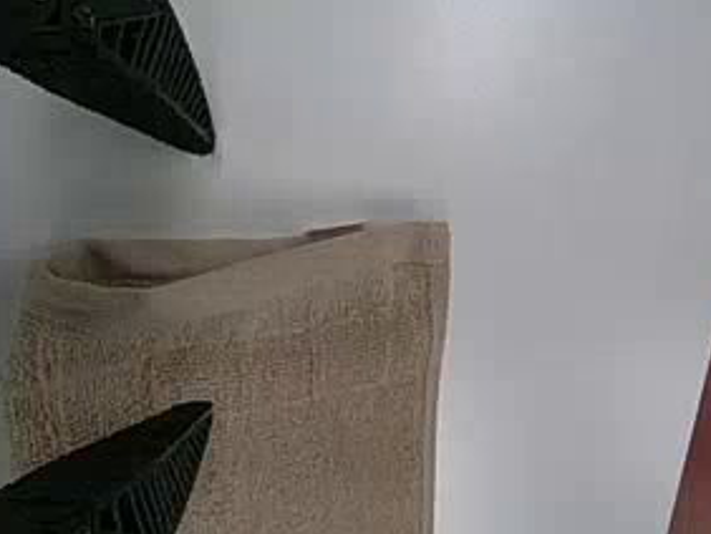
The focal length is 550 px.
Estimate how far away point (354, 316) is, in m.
0.229
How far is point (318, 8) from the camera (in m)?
0.199
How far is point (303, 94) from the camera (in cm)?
20.3
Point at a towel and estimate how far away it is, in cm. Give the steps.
Location: (283, 328)
Edge pixels: (3, 403), (434, 403)
Apparent size = 434 − 3 = 431 px
True size ≈ 16.6 cm
Depth = focal length × true size ÷ apparent size = 550 × 16.6 ÷ 431 = 21.2 cm
